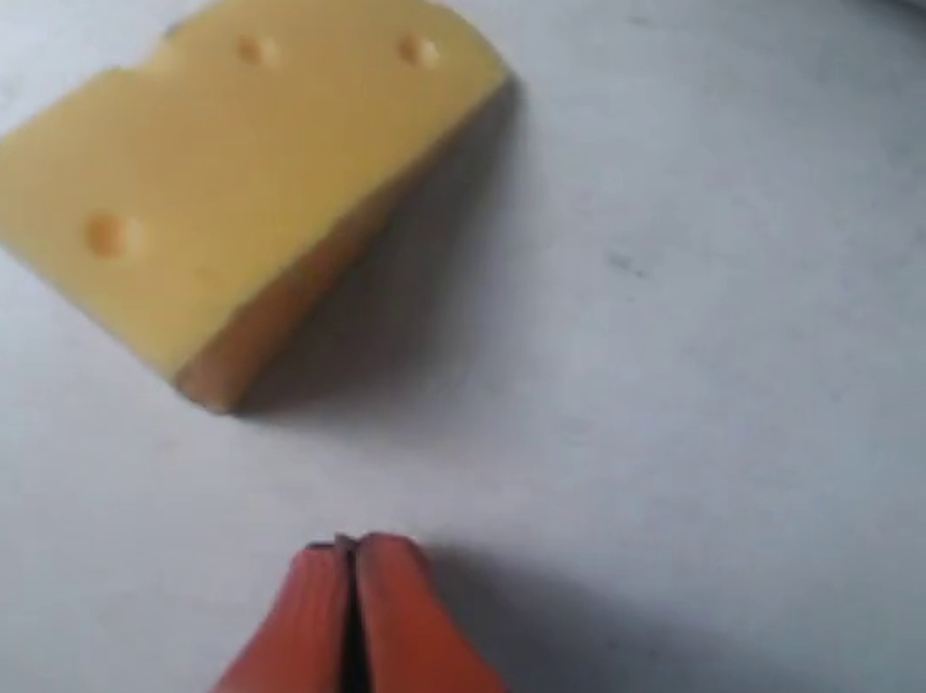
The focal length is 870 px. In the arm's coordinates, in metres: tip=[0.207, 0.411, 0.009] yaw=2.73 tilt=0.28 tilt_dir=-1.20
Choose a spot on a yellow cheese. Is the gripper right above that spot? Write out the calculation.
Yellow cheese: pixel (198, 189)
Going straight down, the gripper lands at: (373, 563)
Gap right in the image ~ -0.017 m
Gap up in the image ~ 0.056 m
Image right, in the arm's axes = (cos(yaw), sin(yaw)) = (cos(2.73), sin(2.73)) = (-0.916, 0.400)
Image up, in the arm's axes = (-sin(yaw), cos(yaw)) = (-0.400, -0.916)
Move = gap right * image right + gap up * image up = -0.017 * (-0.916, 0.400) + 0.056 * (-0.400, -0.916) = (-0.007, -0.058) m
Target = tip + move = (0.207, 0.411) + (-0.007, -0.058) = (0.200, 0.353) m
Length of the move = sqrt((-0.007)**2 + (-0.058)**2) = 0.058 m
Lined up (within 0.02 m)? 0.058 >= 0.02, so no
